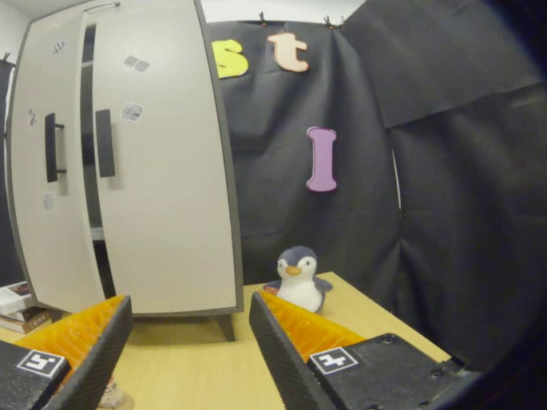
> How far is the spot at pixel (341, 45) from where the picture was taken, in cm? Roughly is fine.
102
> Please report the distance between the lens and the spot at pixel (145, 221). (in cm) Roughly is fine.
43
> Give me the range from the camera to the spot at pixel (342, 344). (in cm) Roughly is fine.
10
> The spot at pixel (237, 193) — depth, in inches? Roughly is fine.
39
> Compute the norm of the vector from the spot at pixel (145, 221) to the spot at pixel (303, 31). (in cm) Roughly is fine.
123
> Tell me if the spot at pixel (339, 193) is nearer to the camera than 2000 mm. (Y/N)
Y
